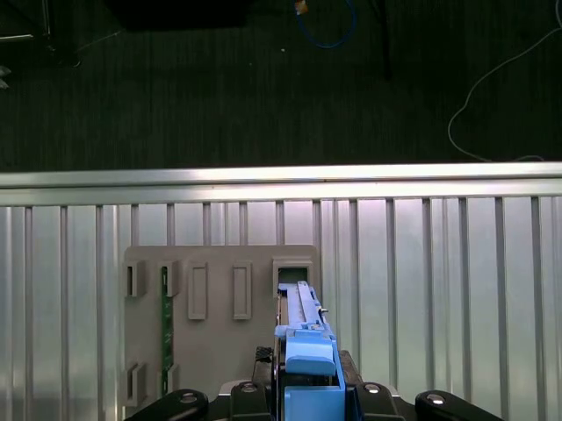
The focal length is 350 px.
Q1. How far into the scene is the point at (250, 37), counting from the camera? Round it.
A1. The camera is 1.20 m from the point at (250, 37).

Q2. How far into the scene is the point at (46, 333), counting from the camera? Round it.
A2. The camera is 0.37 m from the point at (46, 333).

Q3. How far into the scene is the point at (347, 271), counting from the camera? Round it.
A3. The camera is 0.38 m from the point at (347, 271).

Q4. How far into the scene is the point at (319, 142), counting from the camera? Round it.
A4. The camera is 1.20 m from the point at (319, 142).

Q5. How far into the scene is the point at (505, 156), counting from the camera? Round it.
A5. The camera is 1.20 m from the point at (505, 156).

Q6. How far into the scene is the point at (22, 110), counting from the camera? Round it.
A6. The camera is 1.20 m from the point at (22, 110).

